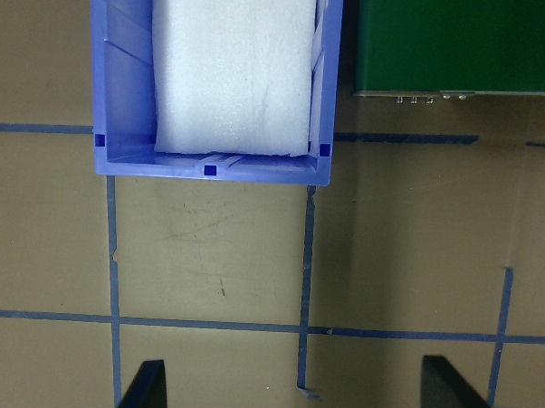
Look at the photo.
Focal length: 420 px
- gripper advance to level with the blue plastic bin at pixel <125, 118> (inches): 9.5
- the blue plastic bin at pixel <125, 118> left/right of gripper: left
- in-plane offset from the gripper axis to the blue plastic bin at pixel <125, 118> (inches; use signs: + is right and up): -5.4, 4.9
